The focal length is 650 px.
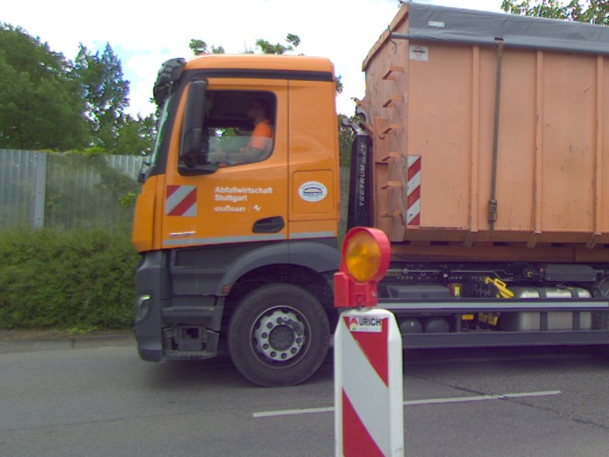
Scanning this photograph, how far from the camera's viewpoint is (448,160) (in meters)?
6.74

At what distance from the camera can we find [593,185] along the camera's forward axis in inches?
271

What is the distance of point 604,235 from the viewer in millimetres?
7187

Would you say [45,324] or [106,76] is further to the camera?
[106,76]

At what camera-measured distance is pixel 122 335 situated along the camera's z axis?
9.00 metres

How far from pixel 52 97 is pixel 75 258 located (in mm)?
22514

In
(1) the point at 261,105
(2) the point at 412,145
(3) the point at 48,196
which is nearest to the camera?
(2) the point at 412,145

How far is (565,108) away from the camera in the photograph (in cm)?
682

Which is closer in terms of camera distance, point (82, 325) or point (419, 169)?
point (419, 169)

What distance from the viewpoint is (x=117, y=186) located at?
11.3 meters

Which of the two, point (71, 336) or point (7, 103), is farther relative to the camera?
point (7, 103)

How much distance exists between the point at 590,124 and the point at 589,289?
5.89ft

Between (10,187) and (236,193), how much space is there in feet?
19.5

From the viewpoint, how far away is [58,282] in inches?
380

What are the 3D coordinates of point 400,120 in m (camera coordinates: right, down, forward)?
(1.15, -1.24, 7.66)

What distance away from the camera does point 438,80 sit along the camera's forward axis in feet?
22.6

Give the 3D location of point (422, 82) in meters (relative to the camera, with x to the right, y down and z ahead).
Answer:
(1.37, -1.63, 7.43)

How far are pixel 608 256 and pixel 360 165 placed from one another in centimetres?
329

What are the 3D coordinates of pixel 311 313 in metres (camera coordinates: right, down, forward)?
(0.09, 0.80, 6.46)

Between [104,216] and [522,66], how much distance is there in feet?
21.9

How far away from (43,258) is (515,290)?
21.6 ft

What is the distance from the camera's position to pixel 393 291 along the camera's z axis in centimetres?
660

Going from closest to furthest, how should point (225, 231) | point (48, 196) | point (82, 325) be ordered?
point (225, 231), point (82, 325), point (48, 196)
